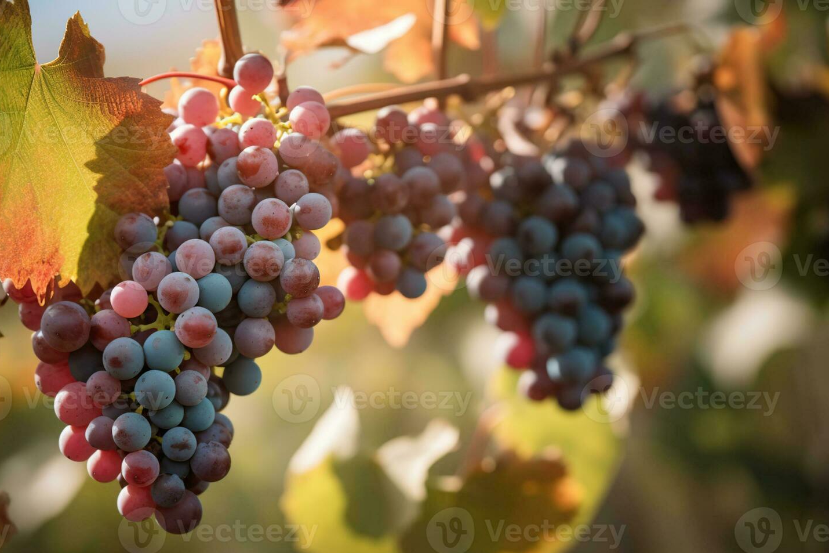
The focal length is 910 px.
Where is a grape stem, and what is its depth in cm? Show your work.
Pixel: (502, 81)
Endpoints: (329, 112), (688, 26)
Apparent span = √((688 - 329)² + (112 - 26)²) = 369 px
Real span ≈ 19.4 cm
Distance from the camera = focal length · real span / apparent span = 910 · 19.4 / 369 = 47.8 cm
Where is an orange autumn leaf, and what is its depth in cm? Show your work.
Pixel: (407, 310)
Endpoints: (377, 327), (454, 278)
Apparent span = √((454 - 377)² + (327 - 278)²) = 91 px
Real span ≈ 4.9 cm
Distance from the camera = focal length · real span / apparent span = 910 · 4.9 / 91 = 49.0 cm
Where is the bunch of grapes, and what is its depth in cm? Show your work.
Pixel: (194, 302)
Endpoints: (105, 480), (300, 90)
Apparent span = √((300 - 105)² + (480 - 90)²) = 436 px
Real span ≈ 15.7 cm
Distance from the camera = focal length · real span / apparent span = 910 · 15.7 / 436 = 32.8 cm
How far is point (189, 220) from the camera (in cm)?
34.2
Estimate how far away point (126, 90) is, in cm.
32.9
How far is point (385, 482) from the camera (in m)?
0.535
